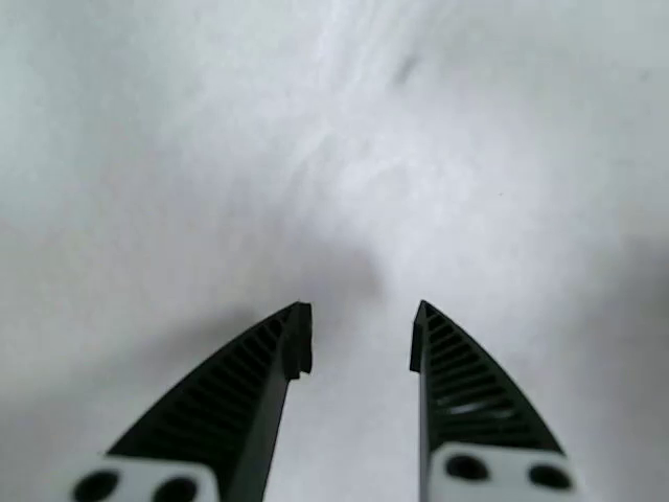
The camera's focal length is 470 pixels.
Q: please estimate depth for point (381, 476)
A: Seen from the camera, point (381, 476) lies at a depth of 13.7 cm.
Q: Where along the depth axis is point (299, 176), counting from the camera?
A: The estimated depth of point (299, 176) from the camera is 14.5 cm.
Q: Distance from point (490, 222) to point (381, 476)?
A: Between point (381, 476) and point (490, 222), the distance is 8.3 cm.
Q: How far off is point (490, 222) from whoever took this picture?
A: Along the camera's viewing axis, point (490, 222) is 14.7 cm out.
Q: Distance from point (452, 82) to point (114, 312)?
A: The 3D distance between point (114, 312) and point (452, 82) comes to 12.5 cm.
Q: Please determine how far apart point (97, 270) and point (299, 176) are.
A: From point (97, 270) to point (299, 176) it is 6.5 cm.
Q: depth of point (114, 312)
A: Point (114, 312) sits 13.7 cm from the camera.
Q: What's the camera depth reading for point (97, 270)?
A: Point (97, 270) has a depth from the camera of 13.8 cm.
